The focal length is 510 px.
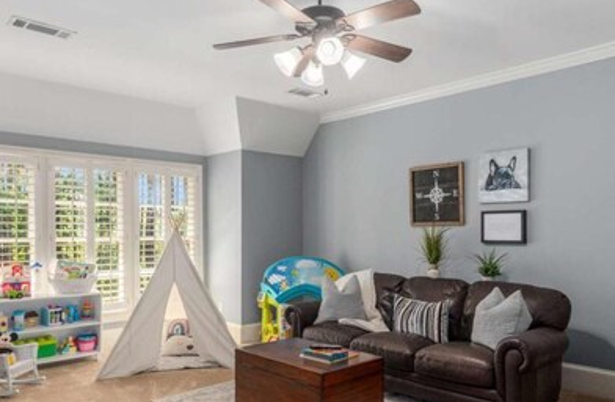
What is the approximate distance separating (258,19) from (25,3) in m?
1.51

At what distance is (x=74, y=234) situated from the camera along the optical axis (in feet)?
18.3

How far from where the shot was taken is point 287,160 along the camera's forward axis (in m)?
6.73

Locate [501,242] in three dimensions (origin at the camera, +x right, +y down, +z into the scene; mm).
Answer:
(1804, 401, 4840)

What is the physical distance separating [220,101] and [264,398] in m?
3.53

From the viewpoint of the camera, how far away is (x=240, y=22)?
3723 mm

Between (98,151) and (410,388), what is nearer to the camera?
(410,388)

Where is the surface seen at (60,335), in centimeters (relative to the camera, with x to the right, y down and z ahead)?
(-262, 142, 522)

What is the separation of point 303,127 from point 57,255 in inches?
127

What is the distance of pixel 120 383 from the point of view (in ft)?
14.7

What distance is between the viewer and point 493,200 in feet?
16.1

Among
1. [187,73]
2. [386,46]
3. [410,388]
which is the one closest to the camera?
[386,46]

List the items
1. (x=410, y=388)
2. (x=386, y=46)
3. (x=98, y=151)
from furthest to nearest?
(x=98, y=151) > (x=410, y=388) > (x=386, y=46)

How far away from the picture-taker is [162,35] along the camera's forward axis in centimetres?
392

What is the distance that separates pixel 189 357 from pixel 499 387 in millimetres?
3240

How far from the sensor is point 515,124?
4.85 metres

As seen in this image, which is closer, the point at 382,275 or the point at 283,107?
the point at 382,275

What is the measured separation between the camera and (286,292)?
18.6 feet

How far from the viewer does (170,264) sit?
5032mm

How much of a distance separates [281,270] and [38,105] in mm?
3083

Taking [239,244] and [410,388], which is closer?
[410,388]

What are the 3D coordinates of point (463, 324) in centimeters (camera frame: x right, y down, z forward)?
(133, 106, 434)

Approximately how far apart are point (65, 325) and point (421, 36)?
435 cm
